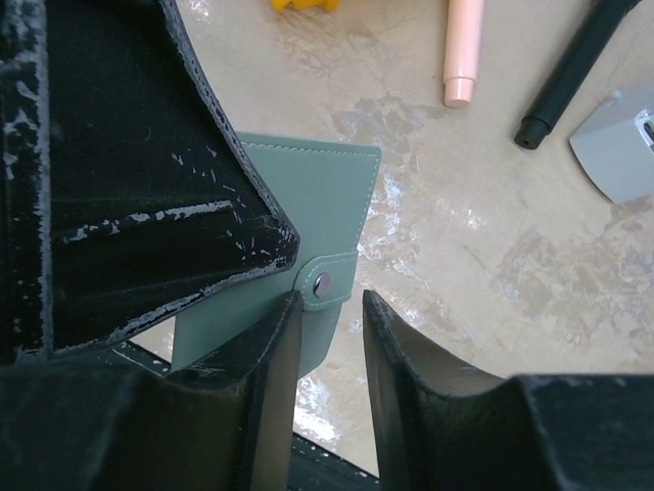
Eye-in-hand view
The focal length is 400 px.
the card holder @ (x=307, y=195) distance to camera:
13.4 centimeters.
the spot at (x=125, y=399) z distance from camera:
3.2 centimeters.
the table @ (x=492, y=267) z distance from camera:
40.9 centimeters.
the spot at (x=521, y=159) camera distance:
41.7 centimeters.
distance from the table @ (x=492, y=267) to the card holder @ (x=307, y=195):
32.5 centimeters.
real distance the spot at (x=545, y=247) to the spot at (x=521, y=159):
9.6 centimeters.
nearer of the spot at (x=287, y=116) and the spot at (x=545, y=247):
The spot at (x=287, y=116).
